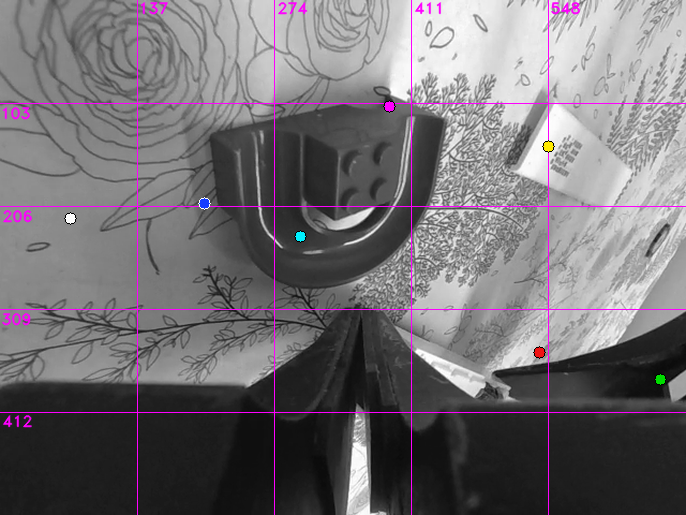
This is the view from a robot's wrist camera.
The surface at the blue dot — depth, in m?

0.095m

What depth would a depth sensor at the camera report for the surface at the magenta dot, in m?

0.105m

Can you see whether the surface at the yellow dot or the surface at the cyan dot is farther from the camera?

the surface at the yellow dot

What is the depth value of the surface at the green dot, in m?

0.226m

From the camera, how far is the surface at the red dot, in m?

0.367m

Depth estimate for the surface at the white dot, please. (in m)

0.080m

